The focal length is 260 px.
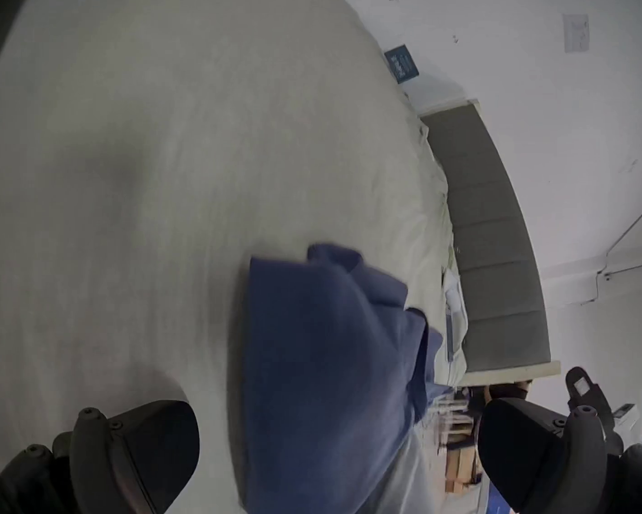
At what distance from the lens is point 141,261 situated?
0.086 meters

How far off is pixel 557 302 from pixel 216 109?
234.20 inches

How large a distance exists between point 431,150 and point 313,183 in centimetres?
96.1

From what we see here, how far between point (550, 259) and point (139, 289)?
458.8 centimetres

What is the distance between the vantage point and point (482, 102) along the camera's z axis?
0.990 m

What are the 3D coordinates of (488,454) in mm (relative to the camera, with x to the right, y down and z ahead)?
(58, 68, 58)

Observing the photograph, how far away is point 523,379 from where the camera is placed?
54.6 cm

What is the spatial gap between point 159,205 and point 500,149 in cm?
178.3

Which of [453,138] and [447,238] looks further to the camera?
[453,138]

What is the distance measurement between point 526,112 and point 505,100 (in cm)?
17.9

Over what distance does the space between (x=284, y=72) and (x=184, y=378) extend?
9.32 inches

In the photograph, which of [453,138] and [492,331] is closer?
[492,331]

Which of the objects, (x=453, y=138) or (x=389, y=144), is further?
(x=453, y=138)

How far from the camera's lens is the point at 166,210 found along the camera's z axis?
0.099 meters

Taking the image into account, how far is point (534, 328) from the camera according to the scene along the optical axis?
558 mm

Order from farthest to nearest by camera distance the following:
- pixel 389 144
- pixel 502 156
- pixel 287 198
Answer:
pixel 502 156 > pixel 389 144 > pixel 287 198

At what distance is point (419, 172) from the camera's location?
0.618m

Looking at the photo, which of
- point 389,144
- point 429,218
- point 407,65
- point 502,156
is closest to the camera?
point 389,144

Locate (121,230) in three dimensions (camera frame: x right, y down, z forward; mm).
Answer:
(-77, -12, 80)

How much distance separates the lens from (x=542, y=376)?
0.515 metres

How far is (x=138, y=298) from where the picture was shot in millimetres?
82

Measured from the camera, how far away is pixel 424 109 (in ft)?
3.569

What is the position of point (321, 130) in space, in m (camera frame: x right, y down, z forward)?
(-0.001, -0.120, 0.227)
